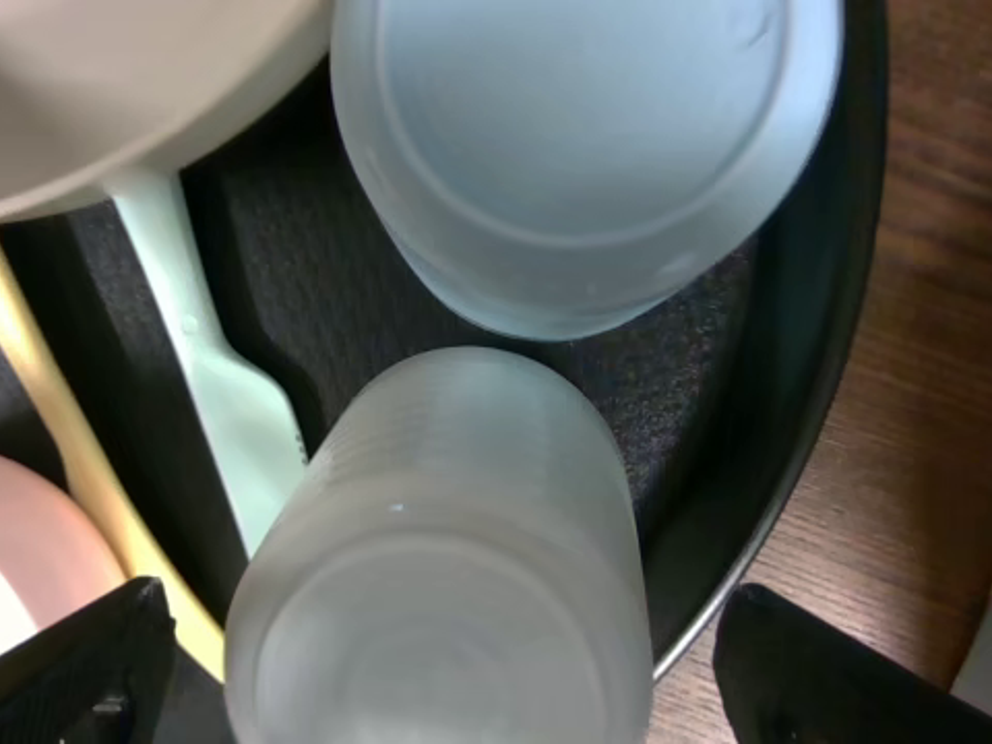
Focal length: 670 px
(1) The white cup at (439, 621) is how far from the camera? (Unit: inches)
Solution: 3 inches
